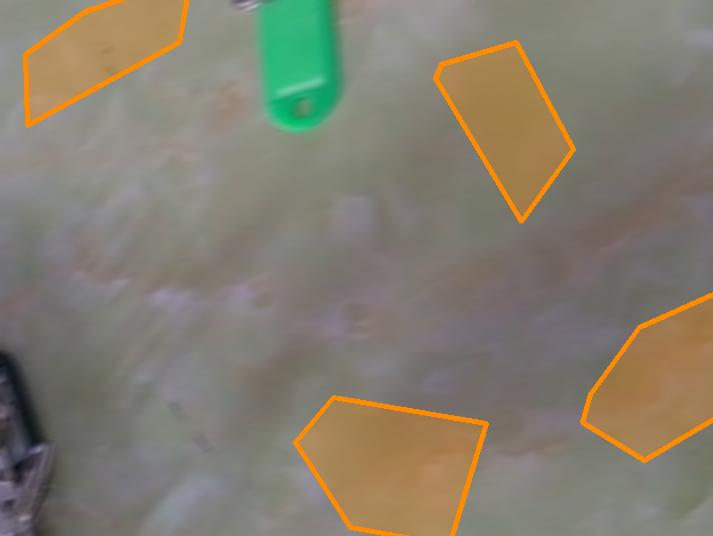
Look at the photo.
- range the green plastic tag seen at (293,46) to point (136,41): 0.063 m
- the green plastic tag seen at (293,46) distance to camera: 0.240 m
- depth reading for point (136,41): 0.275 m
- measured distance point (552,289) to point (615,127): 0.040 m
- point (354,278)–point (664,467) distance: 0.086 m
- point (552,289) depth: 0.197 m
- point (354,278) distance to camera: 0.221 m
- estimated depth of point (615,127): 0.198 m
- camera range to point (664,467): 0.178 m
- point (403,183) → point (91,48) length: 0.126 m
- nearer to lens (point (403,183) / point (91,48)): point (403,183)
